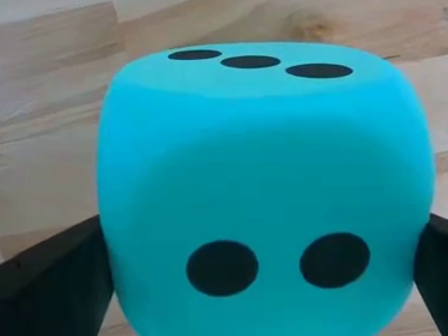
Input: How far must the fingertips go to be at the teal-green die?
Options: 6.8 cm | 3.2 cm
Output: 3.2 cm
